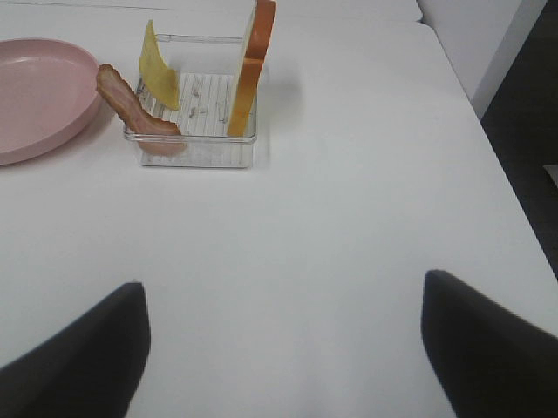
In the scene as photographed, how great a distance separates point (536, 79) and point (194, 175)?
5.453ft

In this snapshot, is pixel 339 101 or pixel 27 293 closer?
pixel 27 293

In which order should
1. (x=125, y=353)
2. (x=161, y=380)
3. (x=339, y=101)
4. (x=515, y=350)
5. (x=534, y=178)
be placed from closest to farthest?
(x=515, y=350) → (x=125, y=353) → (x=161, y=380) → (x=339, y=101) → (x=534, y=178)

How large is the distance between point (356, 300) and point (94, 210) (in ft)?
0.856

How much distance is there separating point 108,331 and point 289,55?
0.567 m

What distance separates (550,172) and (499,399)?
1.622m

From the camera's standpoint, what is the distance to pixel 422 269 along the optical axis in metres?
0.401

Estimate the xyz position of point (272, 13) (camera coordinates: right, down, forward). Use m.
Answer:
(-0.006, -0.171, 0.417)

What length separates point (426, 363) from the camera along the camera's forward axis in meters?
0.345

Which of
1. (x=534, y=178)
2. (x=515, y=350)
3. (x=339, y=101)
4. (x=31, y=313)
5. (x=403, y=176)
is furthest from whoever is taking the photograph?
(x=534, y=178)

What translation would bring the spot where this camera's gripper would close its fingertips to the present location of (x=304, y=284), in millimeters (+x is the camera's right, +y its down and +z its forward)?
(22, 49, 263)

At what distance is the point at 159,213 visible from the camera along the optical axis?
42.6 cm

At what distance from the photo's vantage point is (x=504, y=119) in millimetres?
1579

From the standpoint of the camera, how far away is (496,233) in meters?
0.433

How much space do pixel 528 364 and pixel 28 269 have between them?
0.402 meters

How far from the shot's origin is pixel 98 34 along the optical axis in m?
0.619

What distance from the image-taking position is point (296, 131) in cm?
51.3

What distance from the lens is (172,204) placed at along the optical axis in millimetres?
434

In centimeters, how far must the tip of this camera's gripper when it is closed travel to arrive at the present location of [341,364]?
24.8

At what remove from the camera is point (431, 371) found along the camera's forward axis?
0.342m

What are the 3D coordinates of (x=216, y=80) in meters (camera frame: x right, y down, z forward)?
(-0.081, -0.146, 0.567)

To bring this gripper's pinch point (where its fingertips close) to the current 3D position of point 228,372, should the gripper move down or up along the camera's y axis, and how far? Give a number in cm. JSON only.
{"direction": "down", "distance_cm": 10.5}

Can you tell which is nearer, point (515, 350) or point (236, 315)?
point (515, 350)

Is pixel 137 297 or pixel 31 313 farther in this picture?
pixel 31 313

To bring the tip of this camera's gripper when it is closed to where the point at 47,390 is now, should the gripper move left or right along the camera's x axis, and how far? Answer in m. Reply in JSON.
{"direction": "left", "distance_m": 0.037}

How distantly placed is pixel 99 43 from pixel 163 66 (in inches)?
5.21

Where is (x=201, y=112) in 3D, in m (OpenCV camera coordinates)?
(-0.093, -0.097, 0.524)
